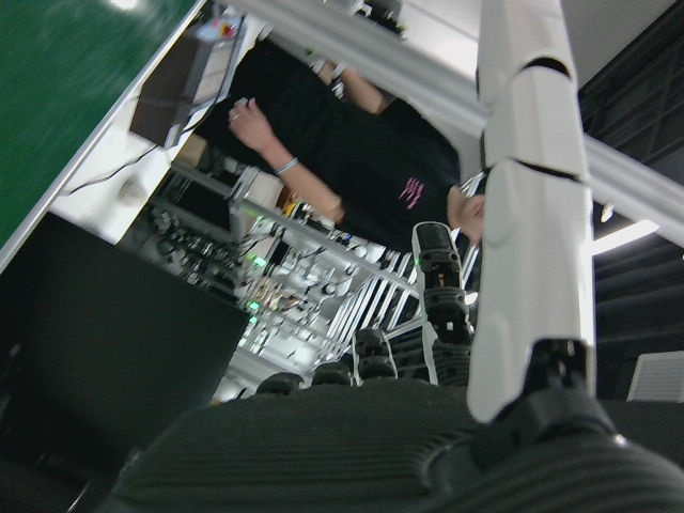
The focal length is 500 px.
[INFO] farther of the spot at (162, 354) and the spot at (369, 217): the spot at (369, 217)
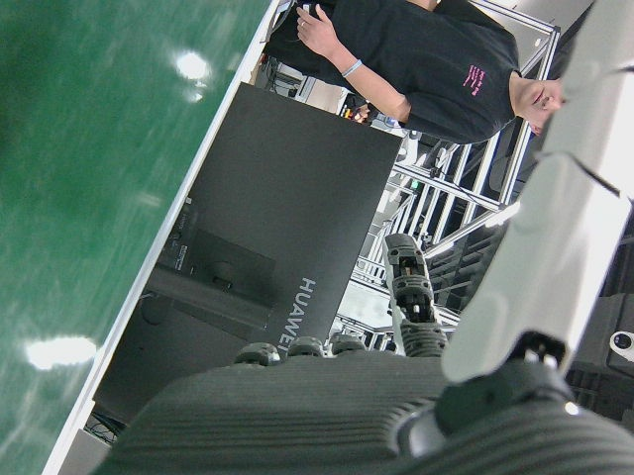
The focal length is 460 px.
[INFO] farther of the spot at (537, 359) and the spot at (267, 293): the spot at (267, 293)
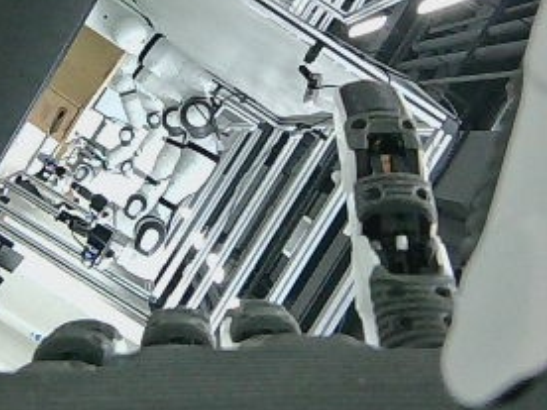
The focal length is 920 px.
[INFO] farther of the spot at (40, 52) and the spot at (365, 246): the spot at (40, 52)
